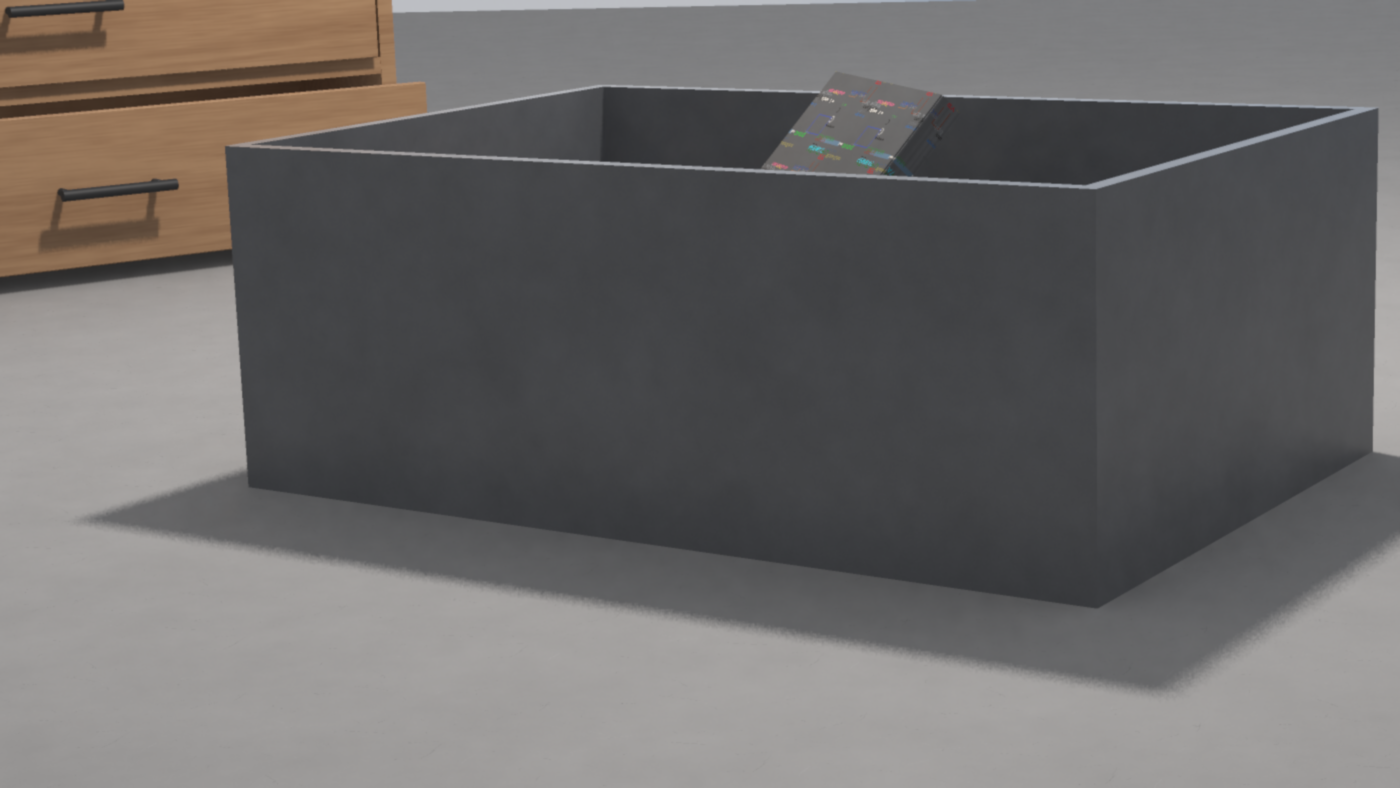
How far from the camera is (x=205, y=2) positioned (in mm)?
2706

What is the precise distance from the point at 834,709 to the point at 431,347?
46.6cm

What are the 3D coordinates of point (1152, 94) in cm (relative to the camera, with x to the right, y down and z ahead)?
(66.2, -43.8, 398.1)

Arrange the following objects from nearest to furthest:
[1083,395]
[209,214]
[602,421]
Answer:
[1083,395] < [602,421] < [209,214]

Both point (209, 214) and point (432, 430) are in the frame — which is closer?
point (432, 430)

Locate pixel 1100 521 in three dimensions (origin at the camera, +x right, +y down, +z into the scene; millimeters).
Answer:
(208, 66, 1410)

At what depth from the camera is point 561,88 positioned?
4.39 meters

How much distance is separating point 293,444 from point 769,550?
0.36 m

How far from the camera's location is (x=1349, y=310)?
168.4 centimetres

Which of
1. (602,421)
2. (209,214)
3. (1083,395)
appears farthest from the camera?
(209,214)

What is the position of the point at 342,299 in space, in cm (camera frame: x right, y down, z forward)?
(-22.0, -5.8, 167.2)

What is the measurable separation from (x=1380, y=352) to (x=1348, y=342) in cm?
38.3

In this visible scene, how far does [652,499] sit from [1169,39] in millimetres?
3544

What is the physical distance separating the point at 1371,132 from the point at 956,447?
41.7 cm

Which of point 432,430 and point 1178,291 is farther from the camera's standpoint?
point 432,430

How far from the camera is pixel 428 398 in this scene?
164.8 cm

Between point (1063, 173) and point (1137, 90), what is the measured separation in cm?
228.9

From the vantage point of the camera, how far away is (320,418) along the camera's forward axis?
170.1 centimetres

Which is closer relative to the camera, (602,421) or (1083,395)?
(1083,395)

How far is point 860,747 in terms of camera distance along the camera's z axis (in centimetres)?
121.7

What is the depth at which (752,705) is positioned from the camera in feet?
4.20

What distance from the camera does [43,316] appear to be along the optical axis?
2.41 m

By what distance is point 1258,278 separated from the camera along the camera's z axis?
5.112 feet
